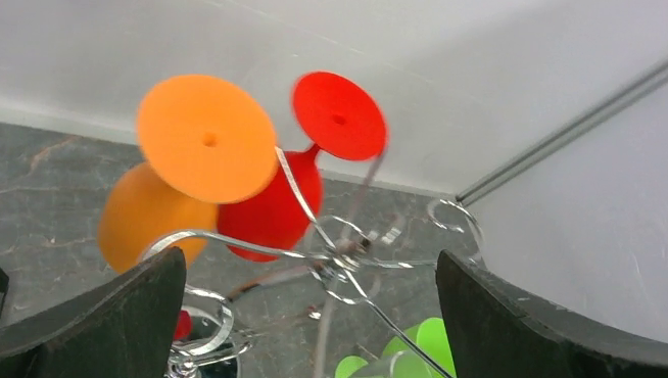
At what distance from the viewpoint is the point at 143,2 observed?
0.464 m

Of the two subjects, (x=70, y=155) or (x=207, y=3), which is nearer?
(x=207, y=3)

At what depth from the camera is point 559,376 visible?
0.245 feet

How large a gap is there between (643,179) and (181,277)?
857mm

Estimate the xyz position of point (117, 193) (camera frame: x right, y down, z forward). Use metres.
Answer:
(-0.148, 0.003, 0.295)

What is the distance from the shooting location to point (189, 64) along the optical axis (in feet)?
1.800

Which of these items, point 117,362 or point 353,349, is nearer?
point 117,362

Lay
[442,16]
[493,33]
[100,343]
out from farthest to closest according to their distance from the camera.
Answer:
[493,33]
[442,16]
[100,343]

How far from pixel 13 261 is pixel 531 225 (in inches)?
34.69

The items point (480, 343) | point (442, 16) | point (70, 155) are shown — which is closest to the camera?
point (480, 343)

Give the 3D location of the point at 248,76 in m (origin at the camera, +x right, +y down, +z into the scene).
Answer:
(-0.114, -0.149, 0.587)

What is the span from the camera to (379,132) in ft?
1.028

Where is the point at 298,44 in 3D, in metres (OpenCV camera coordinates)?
(-0.045, -0.182, 0.563)

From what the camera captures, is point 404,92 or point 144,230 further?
point 404,92

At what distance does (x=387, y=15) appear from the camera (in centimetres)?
55.8

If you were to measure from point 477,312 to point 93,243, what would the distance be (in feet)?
1.631

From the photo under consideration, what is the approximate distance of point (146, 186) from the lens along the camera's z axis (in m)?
0.276

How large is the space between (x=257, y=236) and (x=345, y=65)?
32.9 centimetres

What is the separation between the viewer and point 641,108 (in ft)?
2.598

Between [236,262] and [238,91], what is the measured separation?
0.384 metres

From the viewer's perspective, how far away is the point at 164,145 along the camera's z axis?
8.45 inches

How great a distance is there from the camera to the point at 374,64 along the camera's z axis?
0.624 m

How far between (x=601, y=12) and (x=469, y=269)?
669mm
